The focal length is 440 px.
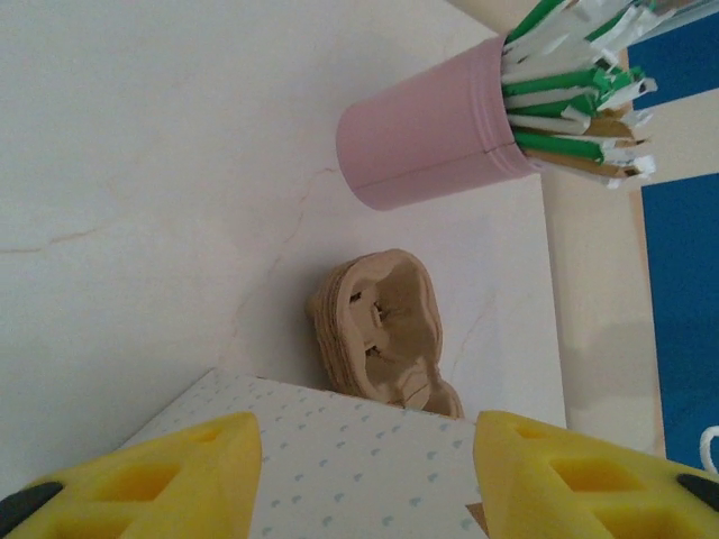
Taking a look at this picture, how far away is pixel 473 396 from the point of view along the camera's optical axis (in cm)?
51.4

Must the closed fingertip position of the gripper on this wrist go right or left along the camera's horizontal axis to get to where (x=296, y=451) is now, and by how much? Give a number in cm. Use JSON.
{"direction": "left", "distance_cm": 2.8}

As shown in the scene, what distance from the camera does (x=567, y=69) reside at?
0.792 feet

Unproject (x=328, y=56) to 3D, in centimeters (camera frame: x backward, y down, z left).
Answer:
(-39.2, -18.9, 2.8)

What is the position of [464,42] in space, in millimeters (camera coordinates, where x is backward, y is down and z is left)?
(-564, -292, -134)

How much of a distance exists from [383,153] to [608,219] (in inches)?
19.06

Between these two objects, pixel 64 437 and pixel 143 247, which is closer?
pixel 64 437

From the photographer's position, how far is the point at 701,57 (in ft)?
1.94

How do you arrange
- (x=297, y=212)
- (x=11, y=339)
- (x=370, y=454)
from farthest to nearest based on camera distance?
1. (x=297, y=212)
2. (x=11, y=339)
3. (x=370, y=454)

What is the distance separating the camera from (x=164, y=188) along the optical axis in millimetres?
281

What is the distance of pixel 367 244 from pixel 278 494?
0.27 meters

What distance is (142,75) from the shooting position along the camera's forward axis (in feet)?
0.91

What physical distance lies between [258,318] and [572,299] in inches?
22.72

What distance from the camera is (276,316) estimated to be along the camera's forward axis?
334mm

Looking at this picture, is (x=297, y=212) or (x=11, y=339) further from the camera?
(x=297, y=212)

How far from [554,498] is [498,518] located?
0.03 metres

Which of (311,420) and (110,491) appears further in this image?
(311,420)

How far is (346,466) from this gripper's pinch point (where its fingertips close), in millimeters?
82

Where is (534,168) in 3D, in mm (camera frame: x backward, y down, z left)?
(-310, -70, -123)

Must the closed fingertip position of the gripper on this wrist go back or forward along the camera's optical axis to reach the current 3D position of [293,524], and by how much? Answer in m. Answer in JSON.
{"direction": "forward", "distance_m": 0.054}

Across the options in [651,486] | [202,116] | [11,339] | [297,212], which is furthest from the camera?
[297,212]

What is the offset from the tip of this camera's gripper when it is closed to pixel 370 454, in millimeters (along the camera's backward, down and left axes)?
(-72, 35, -2)

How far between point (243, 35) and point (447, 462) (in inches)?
12.80

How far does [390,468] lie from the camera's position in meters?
0.16

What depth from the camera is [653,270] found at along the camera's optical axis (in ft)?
2.09

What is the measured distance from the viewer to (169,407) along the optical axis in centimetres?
27.0

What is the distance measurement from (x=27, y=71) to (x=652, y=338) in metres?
0.76
